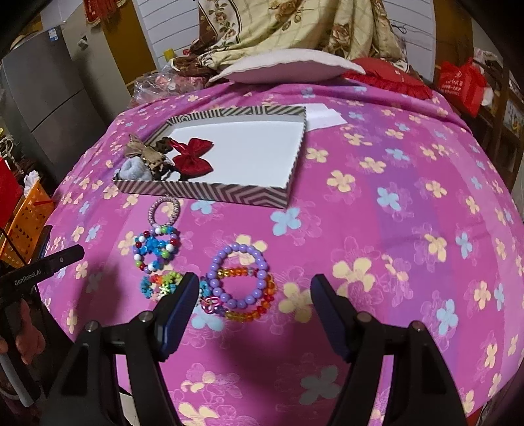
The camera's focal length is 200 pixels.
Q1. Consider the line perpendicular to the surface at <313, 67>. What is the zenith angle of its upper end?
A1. 57 deg

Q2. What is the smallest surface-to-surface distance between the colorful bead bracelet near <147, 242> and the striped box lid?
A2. 4.9 cm

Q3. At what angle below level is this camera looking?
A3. 52 deg

